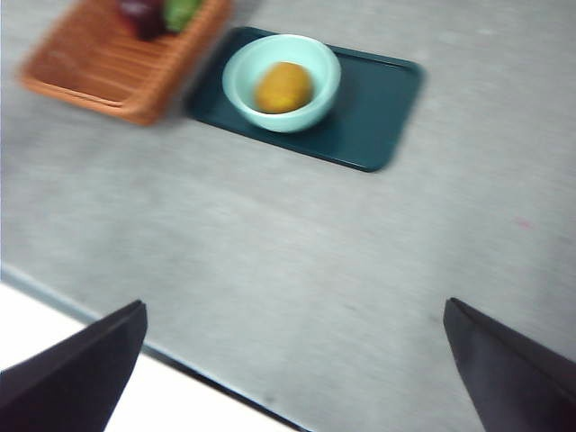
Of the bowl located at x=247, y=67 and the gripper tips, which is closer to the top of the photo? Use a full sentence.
The bowl located at x=247, y=67 is closer to the top edge than the gripper tips.

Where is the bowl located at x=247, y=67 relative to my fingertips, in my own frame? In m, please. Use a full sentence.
In the end effector's own frame, reaching the bowl located at x=247, y=67 takes a move of 0.055 meters left, 0.061 meters up and 0.394 meters forward.

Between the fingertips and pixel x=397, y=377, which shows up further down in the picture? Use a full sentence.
Pixel x=397, y=377 is further down in the picture.

